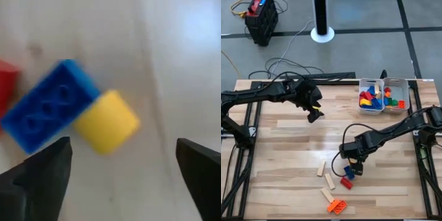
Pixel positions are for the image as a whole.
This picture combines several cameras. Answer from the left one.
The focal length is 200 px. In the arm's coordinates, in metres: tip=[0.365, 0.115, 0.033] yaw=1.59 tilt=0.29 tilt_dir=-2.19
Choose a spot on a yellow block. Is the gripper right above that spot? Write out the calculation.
Yellow block: at (105, 121)
Spot straight below the gripper: (129, 137)
Gap right in the image: about -0.014 m
Gap up in the image: about 0.009 m
Image right, in the arm's axes = (cos(yaw), sin(yaw)) = (cos(1.59), sin(1.59)) = (-0.019, 1.000)
Image up, in the arm's axes = (-sin(yaw), cos(yaw)) = (-1.000, -0.019)
Move = gap right * image right + gap up * image up = -0.014 * (-0.019, 1.000) + 0.009 * (-1.000, -0.019) = (-0.009, -0.014) m
Target = tip + move = (0.365, 0.115) + (-0.009, -0.014) = (0.356, 0.101) m
Length of the move = sqrt((-0.009)^2 + (-0.014)^2) = 0.017 m
Lined up (within 0.02 m)? 0.017 < 0.02, so yes
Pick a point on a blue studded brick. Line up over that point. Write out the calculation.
Blue studded brick: at (50, 113)
Spot straight below the gripper: (129, 137)
Gap right in the image: about -0.050 m
Gap up in the image: about 0.013 m
Image right, in the arm's axes = (cos(yaw), sin(yaw)) = (cos(1.59), sin(1.59)) = (-0.019, 1.000)
Image up, in the arm's axes = (-sin(yaw), cos(yaw)) = (-1.000, -0.019)
Move = gap right * image right + gap up * image up = -0.050 * (-0.019, 1.000) + 0.013 * (-1.000, -0.019) = (-0.012, -0.050) m
Target = tip + move = (0.365, 0.115) + (-0.012, -0.050) = (0.353, 0.065) m
Length of the move = sqrt((-0.012)^2 + (-0.050)^2) = 0.051 m
Already lined up (within 0.02 m)? 0.051 >= 0.02, so no
